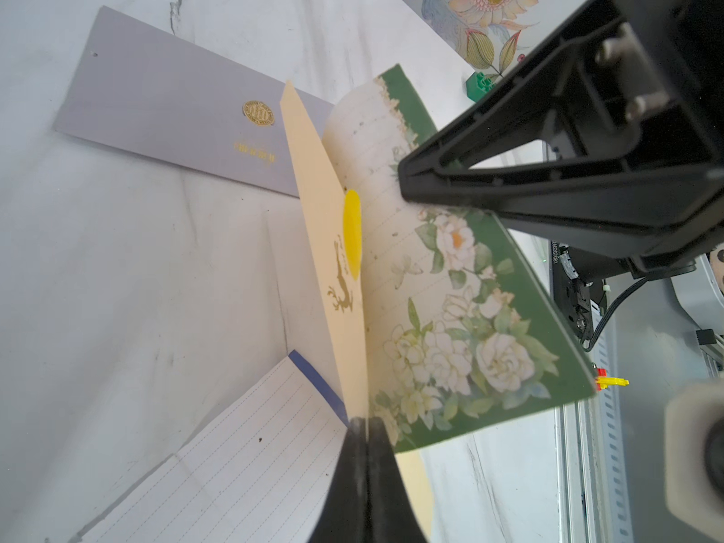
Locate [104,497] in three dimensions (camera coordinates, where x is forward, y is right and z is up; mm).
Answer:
(152, -124, -102)

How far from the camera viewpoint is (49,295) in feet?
0.536

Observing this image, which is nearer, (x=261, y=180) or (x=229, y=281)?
(x=229, y=281)

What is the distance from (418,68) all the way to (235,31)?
0.785 ft

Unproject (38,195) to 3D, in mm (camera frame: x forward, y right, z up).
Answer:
(173, -180, 40)

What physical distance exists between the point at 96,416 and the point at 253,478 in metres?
0.087

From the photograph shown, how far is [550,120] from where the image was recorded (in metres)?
0.102

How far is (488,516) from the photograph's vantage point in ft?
0.833

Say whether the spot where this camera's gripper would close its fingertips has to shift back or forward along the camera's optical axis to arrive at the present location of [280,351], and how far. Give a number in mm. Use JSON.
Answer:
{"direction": "forward", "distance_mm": 115}

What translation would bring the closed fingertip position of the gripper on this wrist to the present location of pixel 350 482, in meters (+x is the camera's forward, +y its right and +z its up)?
(-0.026, -0.005, 0.004)

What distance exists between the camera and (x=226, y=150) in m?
0.234

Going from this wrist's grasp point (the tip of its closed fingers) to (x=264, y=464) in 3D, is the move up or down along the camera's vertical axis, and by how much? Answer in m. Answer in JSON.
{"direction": "down", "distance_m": 0.060}

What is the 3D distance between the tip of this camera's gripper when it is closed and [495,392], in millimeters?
40

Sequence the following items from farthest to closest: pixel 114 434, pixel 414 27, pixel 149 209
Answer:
pixel 414 27
pixel 149 209
pixel 114 434

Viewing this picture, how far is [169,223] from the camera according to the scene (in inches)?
7.91

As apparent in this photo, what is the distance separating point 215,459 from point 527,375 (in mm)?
175

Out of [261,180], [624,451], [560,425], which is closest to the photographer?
[261,180]

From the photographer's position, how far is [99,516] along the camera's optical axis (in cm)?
15.0

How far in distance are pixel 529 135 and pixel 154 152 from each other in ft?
0.747

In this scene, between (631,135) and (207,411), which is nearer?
(631,135)

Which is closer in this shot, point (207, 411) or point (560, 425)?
point (207, 411)

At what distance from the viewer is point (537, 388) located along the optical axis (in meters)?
0.082

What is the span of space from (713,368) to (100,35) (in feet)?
3.469

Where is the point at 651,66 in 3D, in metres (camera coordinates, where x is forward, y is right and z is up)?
(0.075, 0.074, 0.049)

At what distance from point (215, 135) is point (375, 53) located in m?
0.242

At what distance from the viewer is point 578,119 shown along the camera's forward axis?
0.315 feet

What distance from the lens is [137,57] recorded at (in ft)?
0.728
